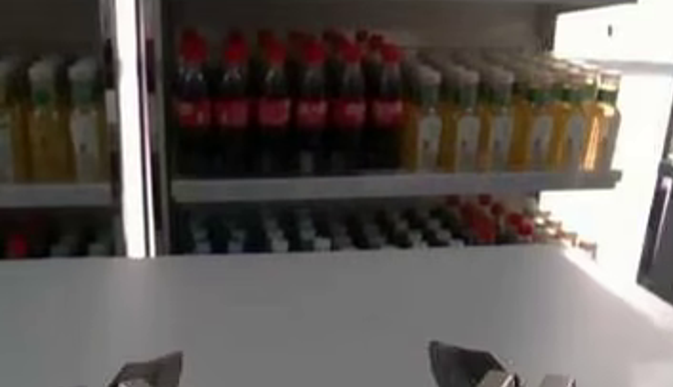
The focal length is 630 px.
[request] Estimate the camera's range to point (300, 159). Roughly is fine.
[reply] 118 cm
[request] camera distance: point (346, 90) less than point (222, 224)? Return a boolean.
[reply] true
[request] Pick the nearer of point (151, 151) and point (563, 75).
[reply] point (151, 151)
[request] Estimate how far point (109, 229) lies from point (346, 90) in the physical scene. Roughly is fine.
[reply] 58 cm
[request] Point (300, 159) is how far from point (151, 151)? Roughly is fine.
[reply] 29 cm
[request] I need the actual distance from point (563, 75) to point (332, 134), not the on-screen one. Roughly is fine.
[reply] 48 cm
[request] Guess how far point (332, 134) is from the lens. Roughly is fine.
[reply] 118 cm
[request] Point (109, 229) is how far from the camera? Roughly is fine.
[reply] 129 cm
